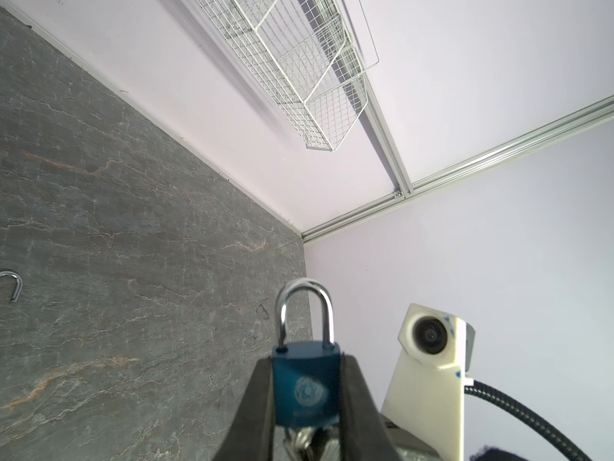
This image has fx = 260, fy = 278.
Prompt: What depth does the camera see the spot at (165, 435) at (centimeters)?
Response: 35.2 centimeters, roughly.

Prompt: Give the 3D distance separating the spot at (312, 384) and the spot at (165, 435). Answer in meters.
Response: Best guess: 0.391 meters.

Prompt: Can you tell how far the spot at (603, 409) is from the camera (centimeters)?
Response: Maybe 50.8 centimeters.

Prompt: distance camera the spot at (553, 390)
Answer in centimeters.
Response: Estimated at 54.8 centimeters.

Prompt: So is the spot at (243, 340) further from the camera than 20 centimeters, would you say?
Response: yes

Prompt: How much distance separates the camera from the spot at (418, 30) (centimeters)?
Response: About 46.6 centimeters.

